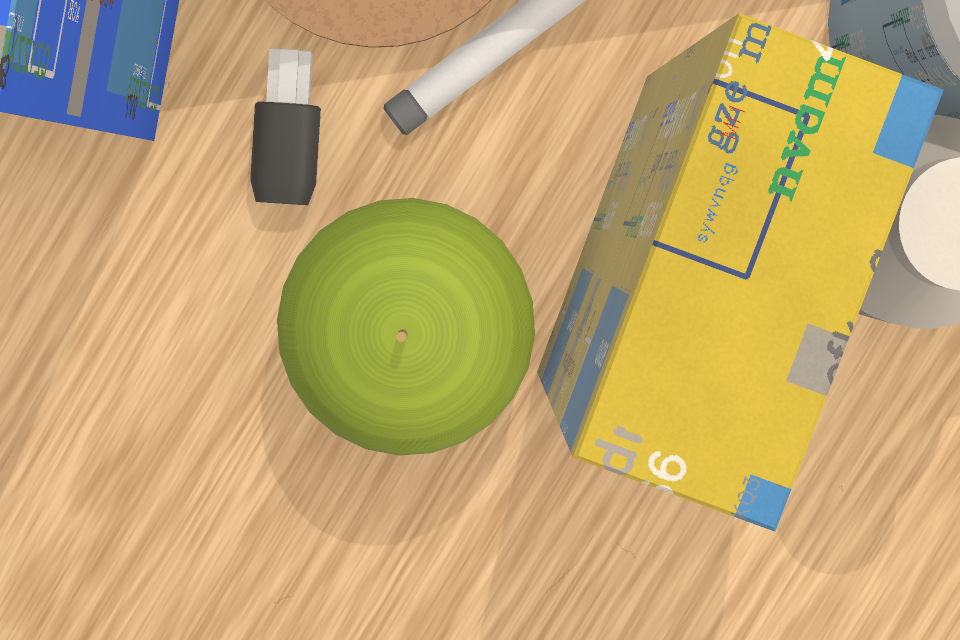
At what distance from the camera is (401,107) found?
0.552 metres

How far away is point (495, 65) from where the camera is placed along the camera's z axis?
1.820ft

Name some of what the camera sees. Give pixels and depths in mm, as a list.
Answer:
- plug (286, 132): 549 mm

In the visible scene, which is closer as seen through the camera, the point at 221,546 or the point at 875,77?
the point at 875,77

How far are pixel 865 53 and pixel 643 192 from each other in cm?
11.2

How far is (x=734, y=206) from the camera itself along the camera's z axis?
37.4cm

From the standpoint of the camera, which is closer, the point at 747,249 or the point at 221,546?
the point at 747,249

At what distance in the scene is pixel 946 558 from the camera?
1.876ft

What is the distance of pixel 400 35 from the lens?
21.96 inches

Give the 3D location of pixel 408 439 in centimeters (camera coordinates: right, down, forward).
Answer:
(-1.9, 3.1, 51.7)

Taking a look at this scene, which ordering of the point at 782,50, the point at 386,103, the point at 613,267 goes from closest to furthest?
the point at 782,50 < the point at 613,267 < the point at 386,103

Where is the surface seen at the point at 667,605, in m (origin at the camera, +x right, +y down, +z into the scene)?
(0.054, 0.082, 0.572)

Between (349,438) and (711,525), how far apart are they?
0.374 feet

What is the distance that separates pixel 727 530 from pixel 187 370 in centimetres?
16.2

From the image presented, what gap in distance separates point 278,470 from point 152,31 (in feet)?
0.428

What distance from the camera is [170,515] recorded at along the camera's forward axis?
57.0 cm

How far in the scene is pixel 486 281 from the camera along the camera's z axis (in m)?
0.511

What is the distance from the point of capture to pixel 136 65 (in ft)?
1.678
